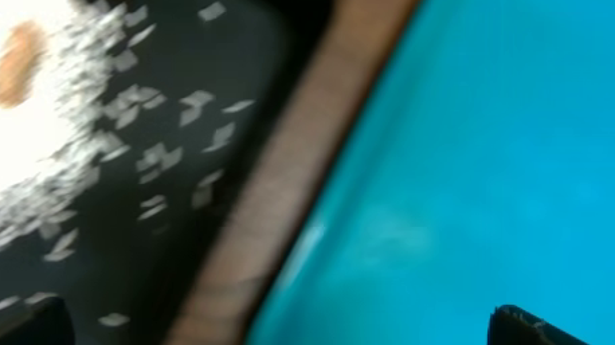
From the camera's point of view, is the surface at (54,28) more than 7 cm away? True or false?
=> true
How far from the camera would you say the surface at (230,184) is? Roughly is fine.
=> 16 cm
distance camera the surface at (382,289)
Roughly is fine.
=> 16 cm
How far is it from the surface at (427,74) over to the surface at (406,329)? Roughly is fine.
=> 10 cm
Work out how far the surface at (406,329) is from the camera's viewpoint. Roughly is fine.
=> 16 cm
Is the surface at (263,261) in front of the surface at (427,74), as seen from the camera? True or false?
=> true
